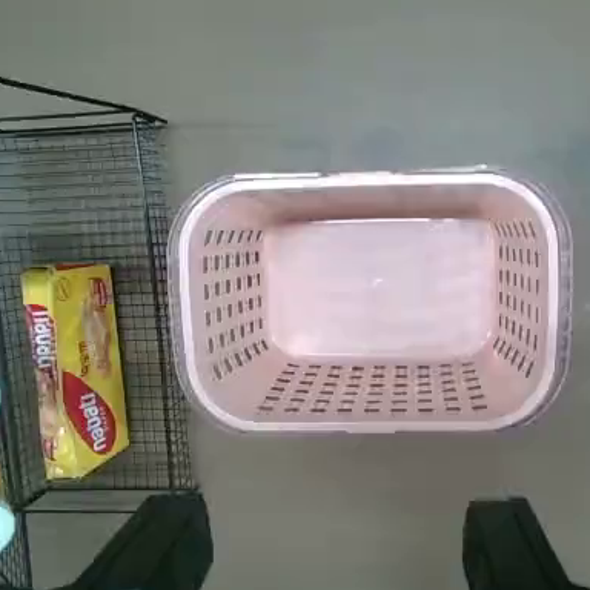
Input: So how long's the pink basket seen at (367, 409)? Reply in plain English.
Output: The true length of the pink basket seen at (367, 409), not its pixel size, is 299 millimeters.
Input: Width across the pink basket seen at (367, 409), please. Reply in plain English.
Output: The physical width of the pink basket seen at (367, 409) comes out to 198 millimeters.
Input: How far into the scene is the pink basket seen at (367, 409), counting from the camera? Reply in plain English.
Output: The pink basket seen at (367, 409) is at a depth of 494 millimeters.
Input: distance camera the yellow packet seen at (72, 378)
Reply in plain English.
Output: From where the picture was taken, the yellow packet seen at (72, 378) is about 564 millimeters away.
